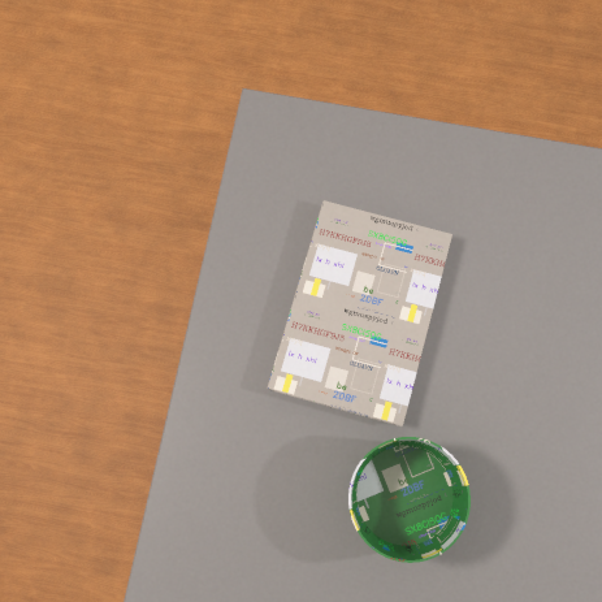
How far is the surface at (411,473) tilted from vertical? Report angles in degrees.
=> 90
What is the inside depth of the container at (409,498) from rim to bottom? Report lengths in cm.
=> 6
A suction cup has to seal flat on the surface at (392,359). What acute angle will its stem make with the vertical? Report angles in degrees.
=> 0
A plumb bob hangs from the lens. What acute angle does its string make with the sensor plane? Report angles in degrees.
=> 77
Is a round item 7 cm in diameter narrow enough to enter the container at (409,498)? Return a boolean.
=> True
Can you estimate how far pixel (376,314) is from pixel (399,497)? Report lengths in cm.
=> 20
